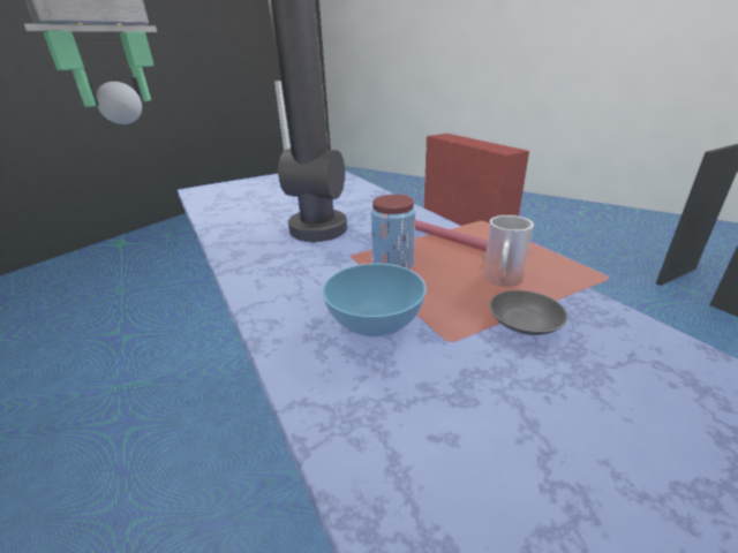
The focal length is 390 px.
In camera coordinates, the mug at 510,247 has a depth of 682 mm.
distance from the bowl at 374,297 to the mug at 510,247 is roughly 251 mm
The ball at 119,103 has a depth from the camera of 417 mm.
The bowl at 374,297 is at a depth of 677 mm.
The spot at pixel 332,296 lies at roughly 637 mm from the camera.
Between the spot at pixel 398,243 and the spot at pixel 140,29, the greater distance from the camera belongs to the spot at pixel 398,243.
